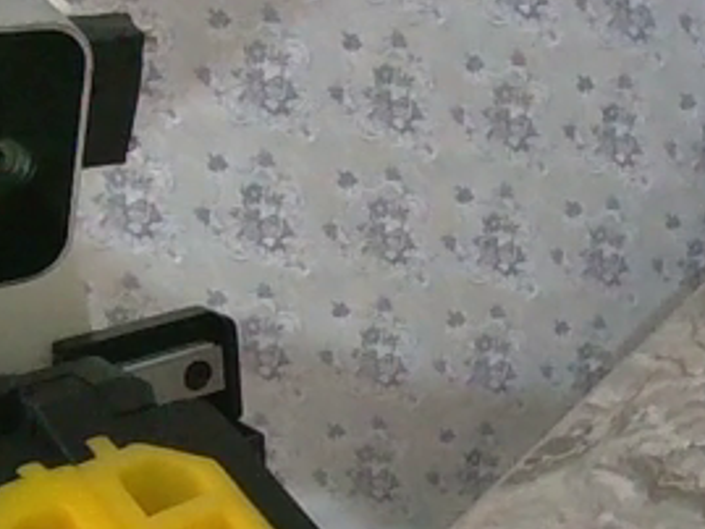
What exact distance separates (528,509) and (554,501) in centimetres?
1.8

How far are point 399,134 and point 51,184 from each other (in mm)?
538

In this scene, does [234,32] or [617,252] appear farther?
[617,252]

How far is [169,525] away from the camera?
0.139 meters

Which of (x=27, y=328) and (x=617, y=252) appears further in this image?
(x=617, y=252)

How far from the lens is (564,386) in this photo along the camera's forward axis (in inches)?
29.66

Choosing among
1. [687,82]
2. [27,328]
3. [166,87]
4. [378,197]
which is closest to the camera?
[27,328]

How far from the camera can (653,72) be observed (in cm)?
73.2

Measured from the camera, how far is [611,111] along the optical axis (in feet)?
2.383

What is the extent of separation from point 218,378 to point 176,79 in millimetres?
457

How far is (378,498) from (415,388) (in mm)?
84

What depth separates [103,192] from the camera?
62.1cm

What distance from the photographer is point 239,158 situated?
25.44 inches

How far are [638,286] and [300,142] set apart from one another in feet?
0.913

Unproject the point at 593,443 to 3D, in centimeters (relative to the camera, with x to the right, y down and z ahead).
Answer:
(15.2, 11.4, 64.6)

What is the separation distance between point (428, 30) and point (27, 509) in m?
0.575

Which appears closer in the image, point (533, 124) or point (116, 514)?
point (116, 514)

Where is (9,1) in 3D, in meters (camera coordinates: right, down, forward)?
(-0.046, -0.035, 0.137)

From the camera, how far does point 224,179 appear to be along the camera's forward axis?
0.645 meters

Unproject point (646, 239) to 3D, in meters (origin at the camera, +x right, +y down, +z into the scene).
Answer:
(0.212, -0.017, 0.755)

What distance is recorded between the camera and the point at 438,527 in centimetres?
74.1

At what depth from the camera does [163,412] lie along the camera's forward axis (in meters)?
0.158

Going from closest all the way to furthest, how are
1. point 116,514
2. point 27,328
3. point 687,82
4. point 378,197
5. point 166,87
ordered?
point 116,514, point 27,328, point 166,87, point 378,197, point 687,82
